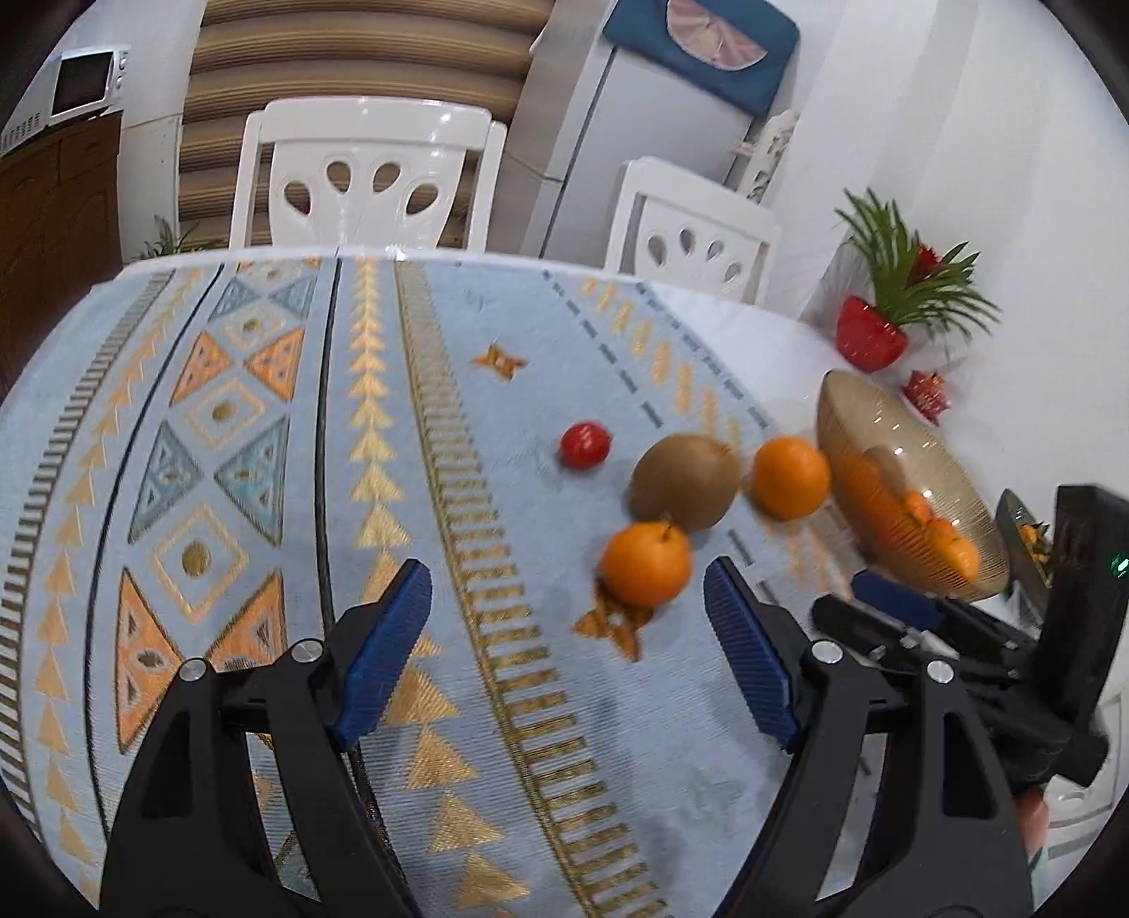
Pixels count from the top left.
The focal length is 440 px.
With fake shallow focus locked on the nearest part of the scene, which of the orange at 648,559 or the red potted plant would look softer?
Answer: the red potted plant
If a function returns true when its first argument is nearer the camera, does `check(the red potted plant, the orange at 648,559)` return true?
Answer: no
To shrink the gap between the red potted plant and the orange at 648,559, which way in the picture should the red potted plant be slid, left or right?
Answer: left
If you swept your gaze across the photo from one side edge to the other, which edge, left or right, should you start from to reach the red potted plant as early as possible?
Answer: right
